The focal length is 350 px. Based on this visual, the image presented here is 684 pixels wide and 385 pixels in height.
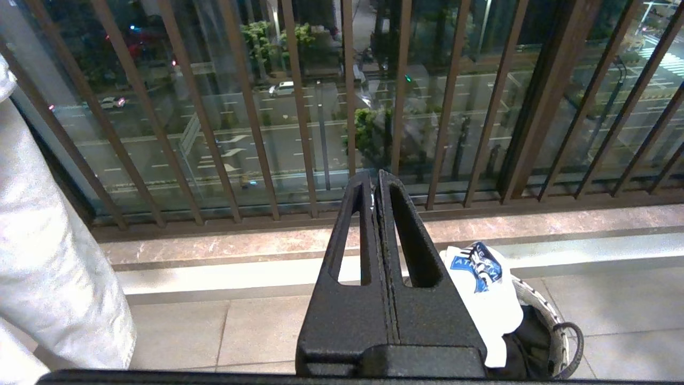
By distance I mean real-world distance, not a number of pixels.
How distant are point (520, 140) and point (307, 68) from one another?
649mm

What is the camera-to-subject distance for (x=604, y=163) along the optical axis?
3.626ft

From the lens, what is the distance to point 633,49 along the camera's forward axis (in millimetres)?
844

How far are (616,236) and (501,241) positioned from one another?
1.296 feet

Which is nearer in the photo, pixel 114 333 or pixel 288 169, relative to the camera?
pixel 114 333

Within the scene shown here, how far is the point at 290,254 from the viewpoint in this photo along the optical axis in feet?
3.738

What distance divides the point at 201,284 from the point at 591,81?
4.513ft

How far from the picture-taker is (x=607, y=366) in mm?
1092

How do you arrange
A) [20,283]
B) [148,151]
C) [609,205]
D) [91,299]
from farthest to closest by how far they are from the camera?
[609,205]
[148,151]
[91,299]
[20,283]

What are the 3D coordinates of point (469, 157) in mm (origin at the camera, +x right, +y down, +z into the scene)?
(402, -118, 1063)

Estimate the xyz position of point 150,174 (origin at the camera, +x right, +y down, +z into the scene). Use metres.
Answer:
(-0.575, -0.065, 1.054)

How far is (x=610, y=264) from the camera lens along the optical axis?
127.8cm

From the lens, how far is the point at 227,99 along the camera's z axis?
88.0cm

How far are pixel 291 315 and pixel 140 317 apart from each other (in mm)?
568

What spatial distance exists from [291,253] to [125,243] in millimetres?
581

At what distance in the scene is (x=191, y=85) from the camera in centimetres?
84.3

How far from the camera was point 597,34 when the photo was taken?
0.827 m

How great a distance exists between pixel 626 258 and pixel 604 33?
87.3 centimetres

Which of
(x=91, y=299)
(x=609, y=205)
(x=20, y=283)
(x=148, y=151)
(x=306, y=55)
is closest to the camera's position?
(x=20, y=283)

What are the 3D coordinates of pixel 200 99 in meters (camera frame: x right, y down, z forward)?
(-0.348, -0.242, 0.871)

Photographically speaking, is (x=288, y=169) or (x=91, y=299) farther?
(x=288, y=169)

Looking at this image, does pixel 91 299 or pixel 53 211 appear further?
pixel 91 299

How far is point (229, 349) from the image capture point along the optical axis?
120.2cm
